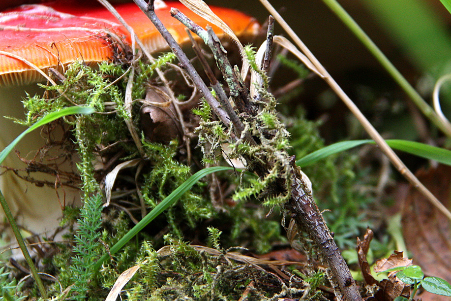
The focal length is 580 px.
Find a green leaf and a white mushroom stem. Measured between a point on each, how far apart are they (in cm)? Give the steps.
Green leaf: pixel (165, 205), depth ≈ 11.2 cm
White mushroom stem: pixel (14, 187), depth ≈ 15.2 cm
Gap in the image plane ≈ 4.3 cm
Depth gap = 15.2 - 11.2 = 4.0 cm
Total distance = sqrt(gap in the image plane^2 + depth gap^2) = sqrt(4.3^2 + 4.0^2) = 5.9 cm
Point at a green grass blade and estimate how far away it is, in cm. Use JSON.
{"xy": [445, 160], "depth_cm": 13.7}
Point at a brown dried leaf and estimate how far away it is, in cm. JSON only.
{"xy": [448, 256], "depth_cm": 15.9}
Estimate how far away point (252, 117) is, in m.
0.109
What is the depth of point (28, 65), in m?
0.120
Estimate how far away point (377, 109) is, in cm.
21.8
